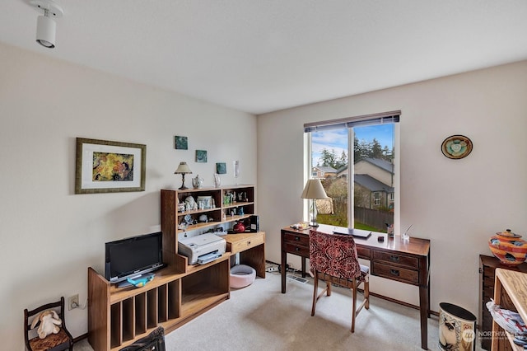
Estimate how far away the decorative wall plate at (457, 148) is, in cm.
233.6
